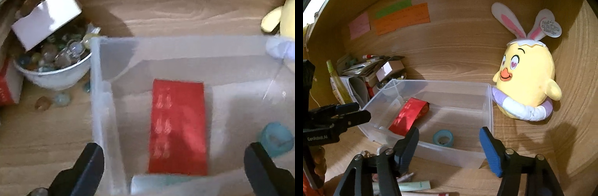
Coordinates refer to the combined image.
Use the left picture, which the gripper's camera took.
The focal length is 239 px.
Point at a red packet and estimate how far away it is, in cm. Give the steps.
Pixel: (178, 129)
Edges: (150, 129), (207, 130)
Size in the image = √((207 − 150)² + (130 − 129)²) = 57 px
Actual size ≈ 5.6 cm
Depth = focal length × actual size ÷ size in the image = 239 × 5.6 ÷ 57 = 23.5 cm
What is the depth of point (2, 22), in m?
0.19
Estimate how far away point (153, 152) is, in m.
0.21
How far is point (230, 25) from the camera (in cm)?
38.7
